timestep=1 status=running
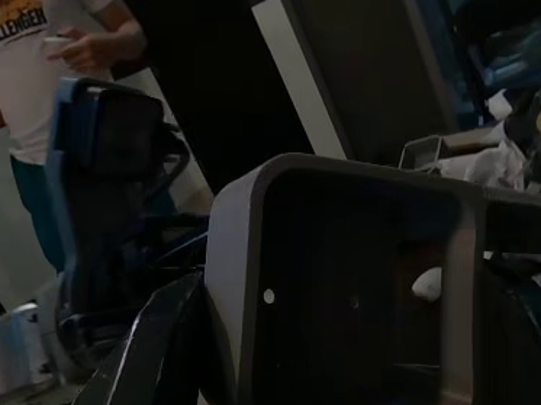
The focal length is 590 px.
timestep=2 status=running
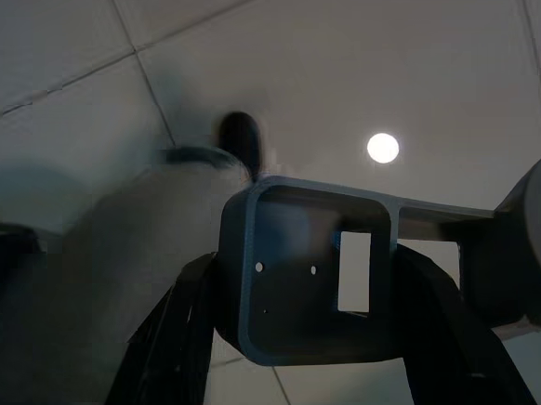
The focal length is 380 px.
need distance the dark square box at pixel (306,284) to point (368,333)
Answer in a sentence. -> The 3D distance between the dark square box at pixel (306,284) and point (368,333) comes to 2.1 cm.
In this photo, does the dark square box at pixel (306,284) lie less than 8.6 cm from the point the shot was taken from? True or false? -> False.
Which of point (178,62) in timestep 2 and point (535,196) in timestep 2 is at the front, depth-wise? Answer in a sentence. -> Out of point (178,62) in timestep 2 and point (535,196) in timestep 2, closest to the camera is point (535,196) in timestep 2.
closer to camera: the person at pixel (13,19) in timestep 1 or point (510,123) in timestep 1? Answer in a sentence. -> Between the person at pixel (13,19) in timestep 1 and point (510,123) in timestep 1, the one closer to the camera is point (510,123) in timestep 1.
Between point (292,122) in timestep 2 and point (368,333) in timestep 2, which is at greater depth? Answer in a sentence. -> As for point (292,122) in timestep 2 and point (368,333) in timestep 2, the farther away is point (292,122) in timestep 2.
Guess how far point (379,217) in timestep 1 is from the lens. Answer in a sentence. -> The estimated depth of point (379,217) in timestep 1 from the camera is 10.9 cm.
